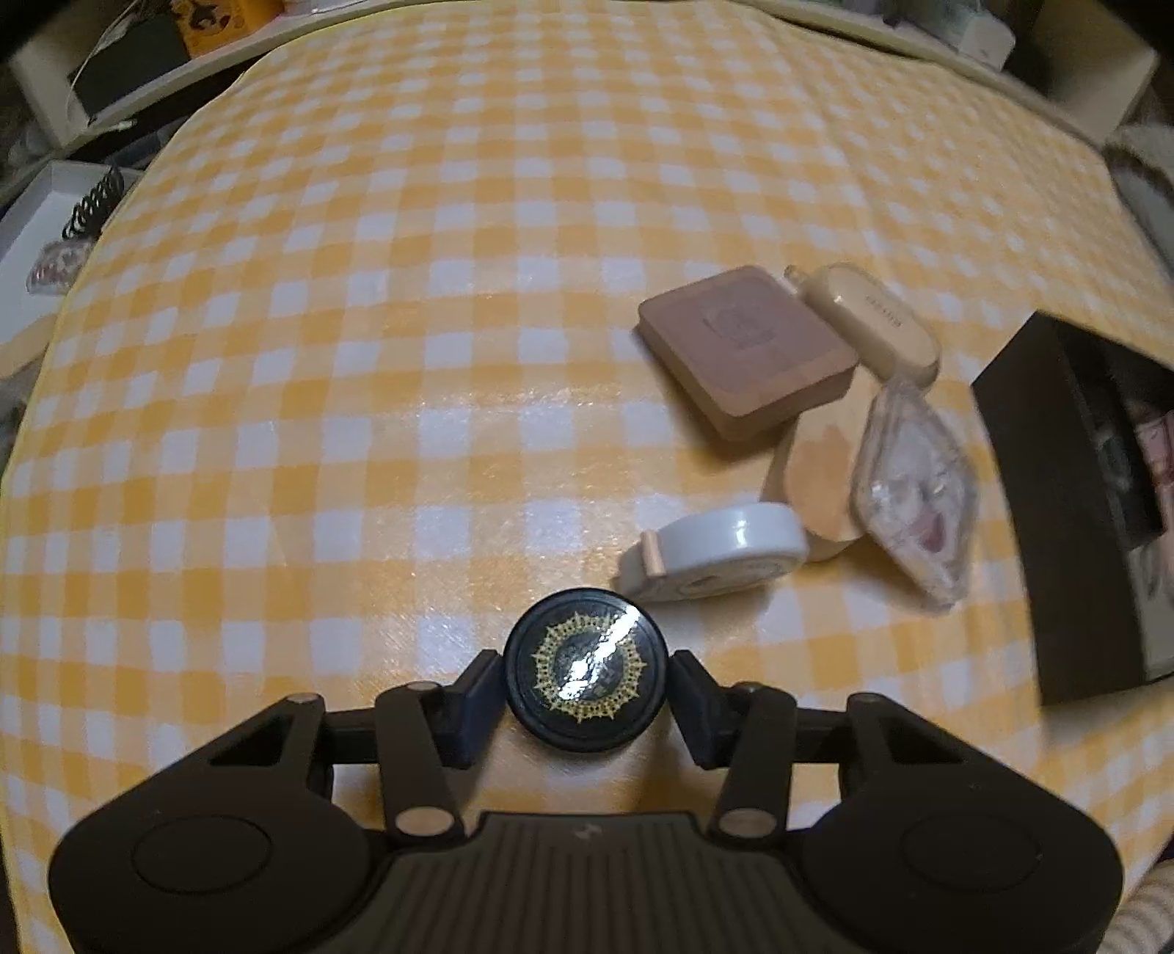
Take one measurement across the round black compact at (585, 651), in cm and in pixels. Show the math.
Actual size: about 4.5 cm
Edge pixels: (582, 753), (588, 589)
Apparent size = sqrt((588 - 582)^2 + (753 - 589)^2) = 164 px
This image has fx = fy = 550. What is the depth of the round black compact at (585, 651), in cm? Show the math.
Distance = focal length * actual size / apparent size = 550 * 4.5 / 164 = 15.1 cm
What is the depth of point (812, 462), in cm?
18.4
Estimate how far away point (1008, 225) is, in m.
0.271
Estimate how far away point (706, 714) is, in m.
0.111
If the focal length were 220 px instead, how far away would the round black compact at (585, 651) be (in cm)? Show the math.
Distance = focal length * actual size / apparent size = 220 * 4.5 / 164 = 6.0 cm
